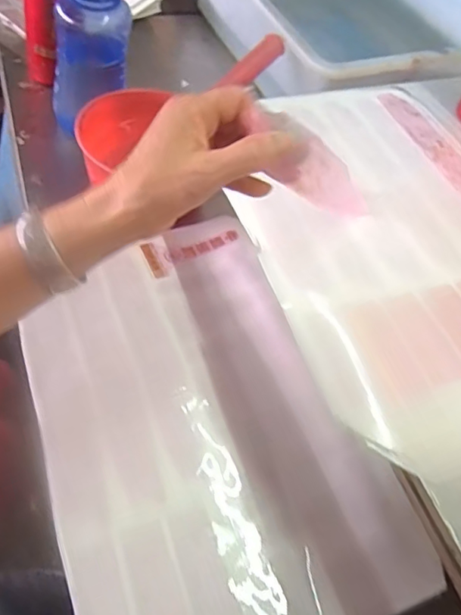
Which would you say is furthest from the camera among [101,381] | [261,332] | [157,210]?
[261,332]

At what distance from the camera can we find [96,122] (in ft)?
1.94

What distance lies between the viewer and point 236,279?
57.3 cm

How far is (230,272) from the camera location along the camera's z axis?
1.890ft

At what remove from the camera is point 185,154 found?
0.957ft

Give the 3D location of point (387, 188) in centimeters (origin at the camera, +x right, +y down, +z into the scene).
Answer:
(15.4, -12.4, 53.7)

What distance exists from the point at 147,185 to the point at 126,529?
0.863ft

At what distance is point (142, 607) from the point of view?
0.39 meters

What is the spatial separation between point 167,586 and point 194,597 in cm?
2.0

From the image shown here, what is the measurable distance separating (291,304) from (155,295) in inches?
6.44

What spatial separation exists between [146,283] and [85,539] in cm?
24.2

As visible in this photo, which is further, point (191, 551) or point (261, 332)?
point (261, 332)

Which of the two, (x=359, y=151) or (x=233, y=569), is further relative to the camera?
(x=359, y=151)

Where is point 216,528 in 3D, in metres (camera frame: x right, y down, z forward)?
(-0.014, 0.163, 0.428)

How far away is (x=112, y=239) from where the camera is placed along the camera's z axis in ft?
1.01

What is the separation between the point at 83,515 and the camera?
40.6 centimetres

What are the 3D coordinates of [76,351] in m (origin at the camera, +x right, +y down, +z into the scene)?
(-0.141, 0.036, 0.475)

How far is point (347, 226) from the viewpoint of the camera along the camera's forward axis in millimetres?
478

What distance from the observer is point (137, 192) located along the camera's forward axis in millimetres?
288

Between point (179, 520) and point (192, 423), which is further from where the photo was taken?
point (192, 423)

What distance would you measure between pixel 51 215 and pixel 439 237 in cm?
35.1

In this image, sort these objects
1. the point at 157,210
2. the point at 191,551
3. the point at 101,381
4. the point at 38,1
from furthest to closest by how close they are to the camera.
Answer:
the point at 38,1 > the point at 101,381 > the point at 191,551 > the point at 157,210

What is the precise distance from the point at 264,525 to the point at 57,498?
16.1 centimetres
